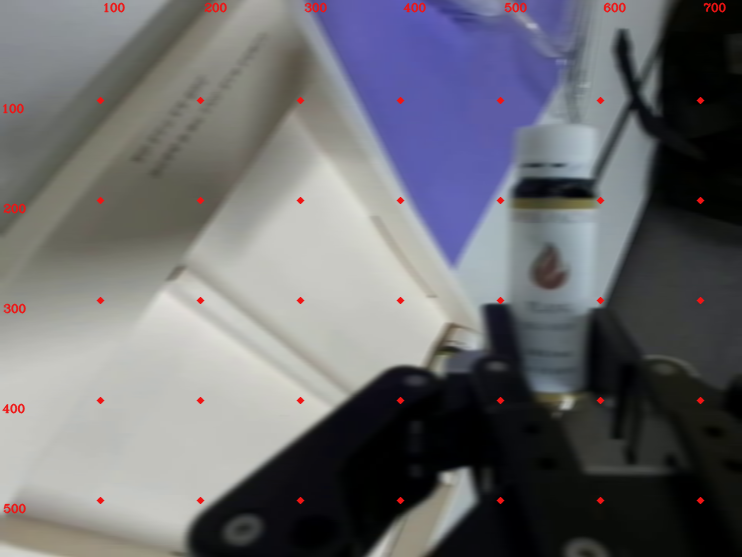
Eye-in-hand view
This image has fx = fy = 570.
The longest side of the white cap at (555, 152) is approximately 0.022 m.
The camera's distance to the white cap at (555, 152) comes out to 0.151 m.
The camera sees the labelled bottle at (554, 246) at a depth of 0.154 m.
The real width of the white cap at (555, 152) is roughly 0.014 m.
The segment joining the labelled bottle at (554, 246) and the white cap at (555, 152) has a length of 0.025 m.
